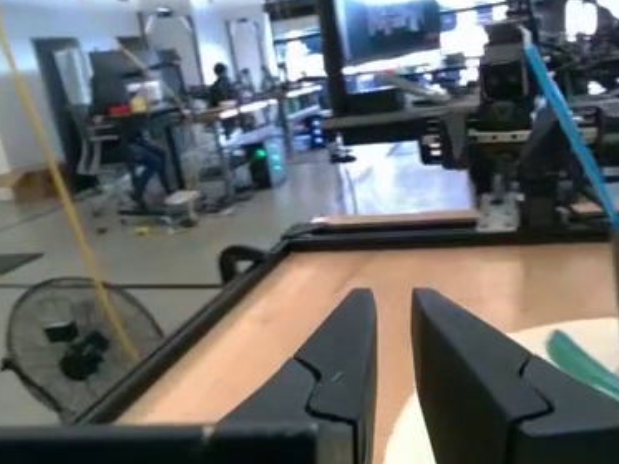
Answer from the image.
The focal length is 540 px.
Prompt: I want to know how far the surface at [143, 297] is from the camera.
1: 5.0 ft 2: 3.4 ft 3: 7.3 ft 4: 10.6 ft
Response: 4: 10.6 ft

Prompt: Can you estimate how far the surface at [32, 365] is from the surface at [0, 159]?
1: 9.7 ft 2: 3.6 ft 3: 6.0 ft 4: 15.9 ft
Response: 4: 15.9 ft

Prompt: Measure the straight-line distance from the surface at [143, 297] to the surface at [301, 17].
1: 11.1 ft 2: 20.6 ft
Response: 1: 11.1 ft

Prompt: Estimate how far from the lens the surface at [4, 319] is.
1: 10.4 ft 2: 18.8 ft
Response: 1: 10.4 ft

